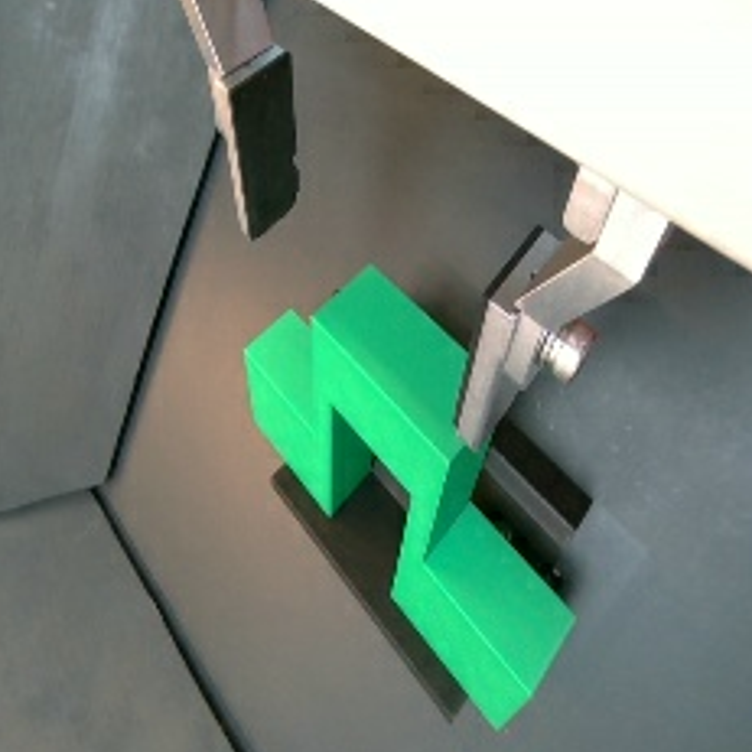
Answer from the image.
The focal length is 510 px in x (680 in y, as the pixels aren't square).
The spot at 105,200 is 4.1 centimeters above the table.
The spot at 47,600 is 4.8 centimeters above the table.
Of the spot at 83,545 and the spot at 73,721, the spot at 73,721 is higher.
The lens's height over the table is 23.8 centimeters.
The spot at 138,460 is 0.0 centimeters above the table.
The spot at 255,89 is 13.1 centimeters above the table.
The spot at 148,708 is 3.0 centimeters above the table.
